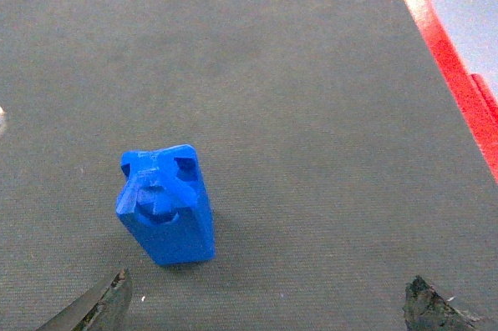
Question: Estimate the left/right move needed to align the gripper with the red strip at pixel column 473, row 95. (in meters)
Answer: 0.22 to the right

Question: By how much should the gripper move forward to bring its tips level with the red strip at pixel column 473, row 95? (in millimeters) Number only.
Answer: 270

